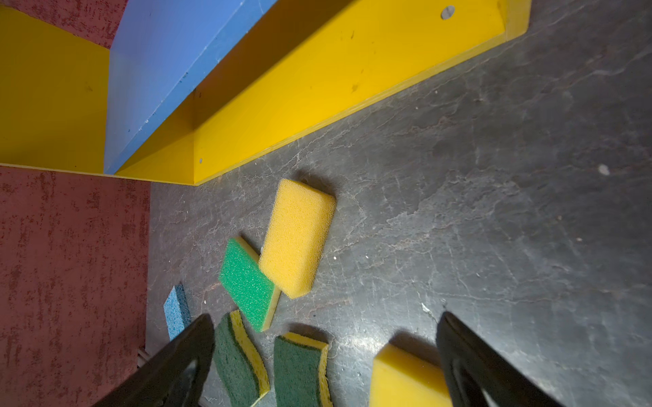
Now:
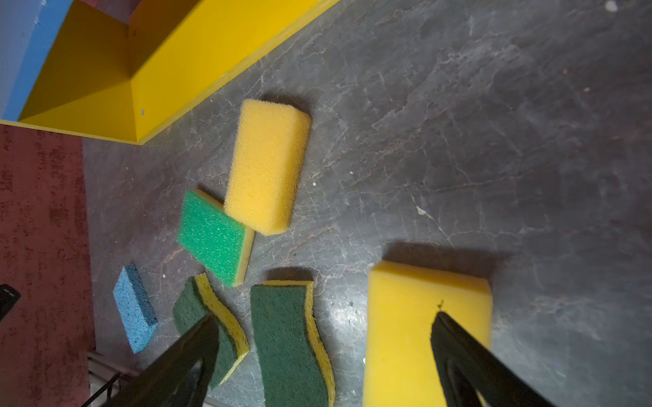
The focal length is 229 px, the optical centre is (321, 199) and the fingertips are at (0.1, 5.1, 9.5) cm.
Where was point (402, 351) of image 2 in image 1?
out of view
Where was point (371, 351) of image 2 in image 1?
out of view
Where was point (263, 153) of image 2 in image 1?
[293, 227]
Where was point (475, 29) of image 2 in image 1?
[481, 160]
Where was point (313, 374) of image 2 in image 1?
out of view
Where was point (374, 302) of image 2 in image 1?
[375, 387]
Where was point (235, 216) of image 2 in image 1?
[267, 274]
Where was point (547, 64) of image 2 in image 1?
[544, 207]
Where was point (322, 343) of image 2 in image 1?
[332, 403]
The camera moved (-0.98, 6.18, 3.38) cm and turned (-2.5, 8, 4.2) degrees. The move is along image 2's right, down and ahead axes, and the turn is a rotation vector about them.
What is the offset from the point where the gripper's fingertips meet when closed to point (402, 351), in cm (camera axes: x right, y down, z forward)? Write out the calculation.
Same point in image 1: out of view, so can't triangulate
Depth ≈ 14.6 cm
Right of the camera ≈ 5.1 cm
Down from the camera ≈ 9.1 cm
From the fingertips = (right, down, depth) − fingertips = (5.1, 9.1, 14.6) − (0.1, 5.1, 9.5) = (5.0, 4.0, 5.1) cm
Would the fingertips close on that exact spot? no
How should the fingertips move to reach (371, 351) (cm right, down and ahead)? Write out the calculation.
Same point in image 1: out of view, so can't triangulate
Depth ≈ 15.7 cm
Right of the camera ≈ 3.4 cm
Down from the camera ≈ 9.7 cm
From the fingertips = (right, down, depth) − fingertips = (3.4, 9.7, 15.7) − (0.1, 5.1, 9.5) = (3.3, 4.6, 6.2) cm
Would the fingertips close on that exact spot? no
